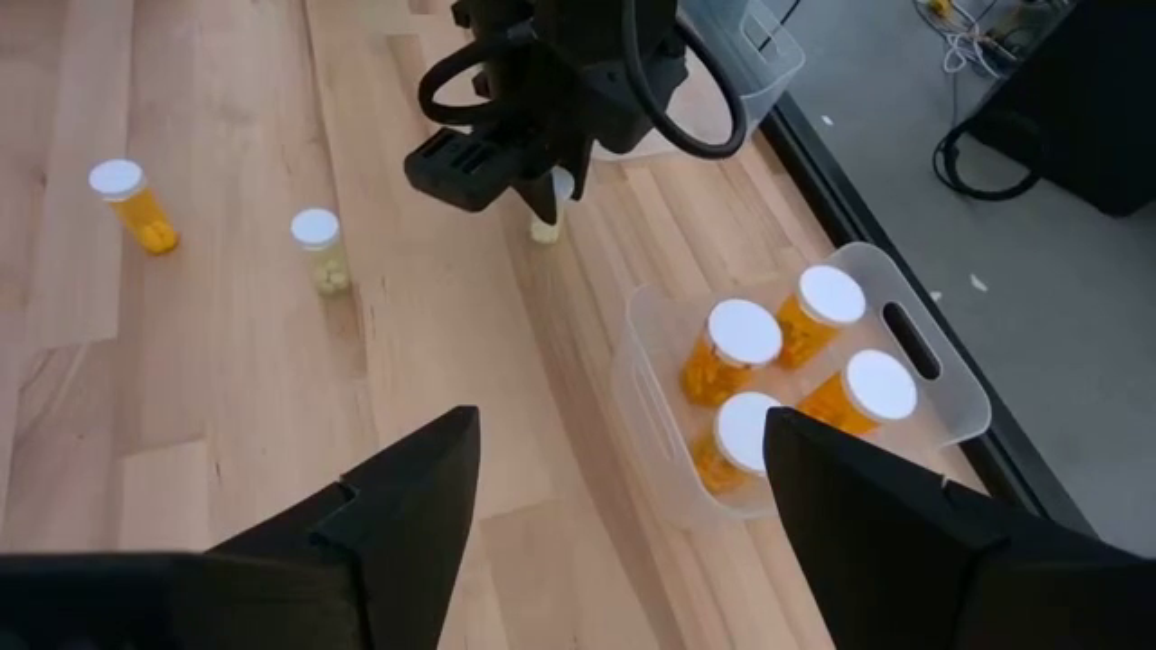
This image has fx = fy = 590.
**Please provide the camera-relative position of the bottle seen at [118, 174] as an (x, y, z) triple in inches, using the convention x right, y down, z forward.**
-10.5, -3.6, 13.4

